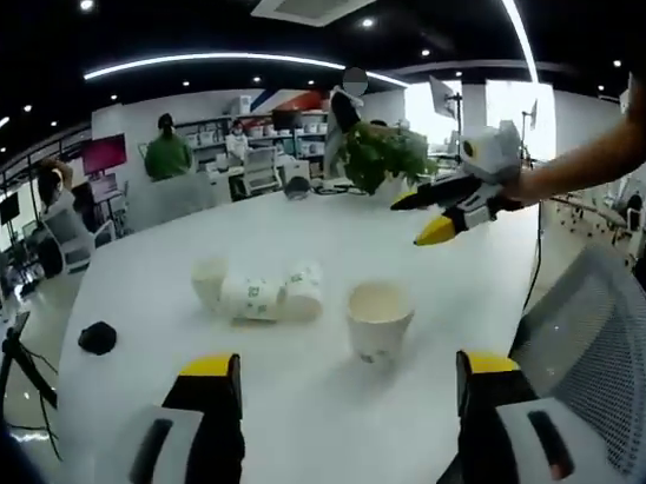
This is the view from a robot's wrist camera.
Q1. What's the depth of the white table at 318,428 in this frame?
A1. 7.9 inches

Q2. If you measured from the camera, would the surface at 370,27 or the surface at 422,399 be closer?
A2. the surface at 422,399

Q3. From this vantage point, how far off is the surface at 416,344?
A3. 11.6 inches

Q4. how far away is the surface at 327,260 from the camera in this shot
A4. 21.2 inches

